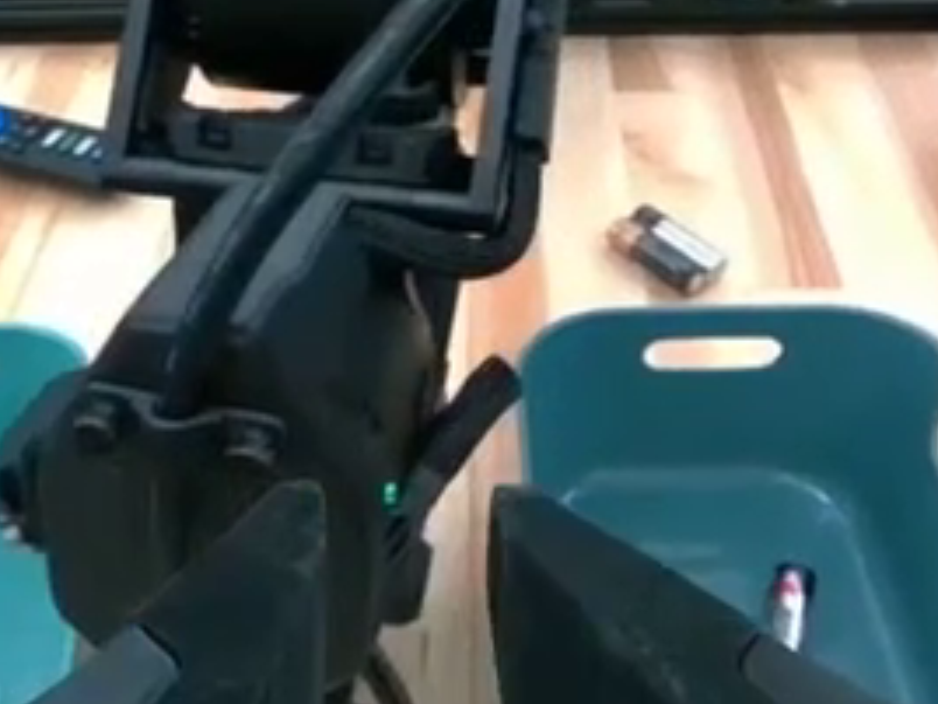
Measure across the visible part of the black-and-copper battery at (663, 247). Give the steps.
Physical size ≈ 4.9 cm
Endpoints: (625, 222), (713, 280)
Size in the image = √((713 − 625)² + (280 − 222)²) = 105 px
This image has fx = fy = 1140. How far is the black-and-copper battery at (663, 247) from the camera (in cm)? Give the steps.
Depth = focal length × physical size / size in the image = 1140 × 4.9 / 105 = 53.2 cm
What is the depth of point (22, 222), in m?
0.583
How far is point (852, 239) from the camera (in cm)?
52.8
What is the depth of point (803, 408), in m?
0.410
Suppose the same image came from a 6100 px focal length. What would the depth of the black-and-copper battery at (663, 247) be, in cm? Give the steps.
Depth = focal length × physical size / size in the image = 6100 × 4.9 / 105 = 284.7 cm
